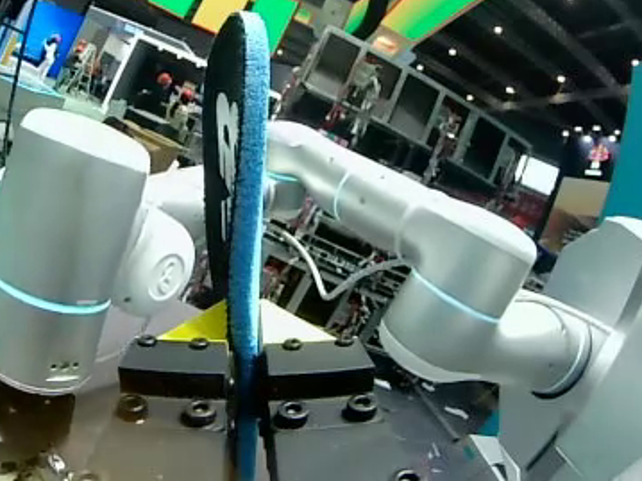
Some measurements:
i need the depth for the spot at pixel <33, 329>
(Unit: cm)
18.0 cm.
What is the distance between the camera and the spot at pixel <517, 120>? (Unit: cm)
667.1 cm.
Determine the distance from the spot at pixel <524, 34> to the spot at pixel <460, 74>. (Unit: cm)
187.6 cm.
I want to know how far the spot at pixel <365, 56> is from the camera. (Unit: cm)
218.3 cm.
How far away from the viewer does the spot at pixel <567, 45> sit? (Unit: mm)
4559 mm.
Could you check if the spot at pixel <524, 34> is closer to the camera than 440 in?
Yes.
